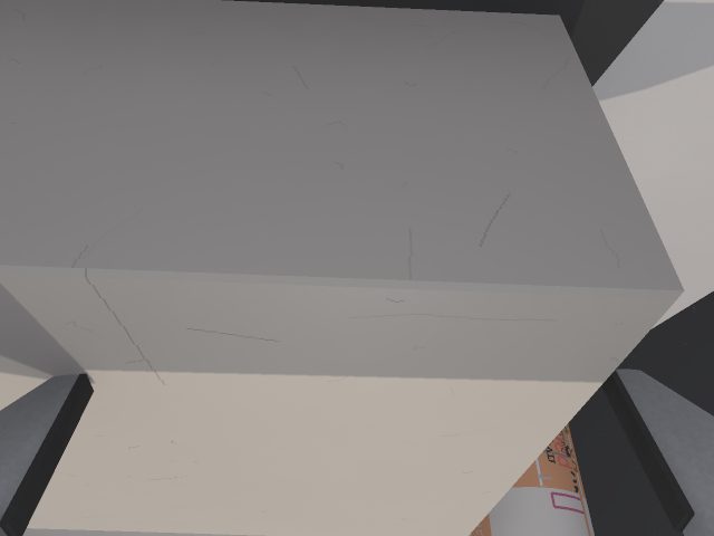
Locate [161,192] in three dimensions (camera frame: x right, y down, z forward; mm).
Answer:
(-28, -11, 76)

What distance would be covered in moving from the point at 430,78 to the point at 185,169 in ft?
0.155

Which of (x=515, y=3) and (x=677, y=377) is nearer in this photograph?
(x=515, y=3)

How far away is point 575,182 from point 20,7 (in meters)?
0.113

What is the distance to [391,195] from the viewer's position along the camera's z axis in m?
0.077

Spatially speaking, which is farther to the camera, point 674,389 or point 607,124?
point 674,389

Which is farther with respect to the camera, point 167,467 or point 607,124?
point 167,467

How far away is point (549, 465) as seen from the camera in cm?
19.3

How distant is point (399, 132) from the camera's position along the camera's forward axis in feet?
0.283

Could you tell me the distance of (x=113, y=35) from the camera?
0.102 m

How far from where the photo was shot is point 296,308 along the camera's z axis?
0.235ft

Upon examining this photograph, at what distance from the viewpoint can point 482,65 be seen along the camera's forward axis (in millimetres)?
100

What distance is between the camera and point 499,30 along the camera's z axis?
109mm

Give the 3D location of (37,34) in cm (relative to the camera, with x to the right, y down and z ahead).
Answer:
(-6.2, -4.5, 10.2)

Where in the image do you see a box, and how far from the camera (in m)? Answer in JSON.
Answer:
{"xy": [309, 258], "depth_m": 0.069}

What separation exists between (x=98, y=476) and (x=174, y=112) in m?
0.096

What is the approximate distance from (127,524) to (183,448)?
8.0 centimetres

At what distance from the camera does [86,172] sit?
78 mm
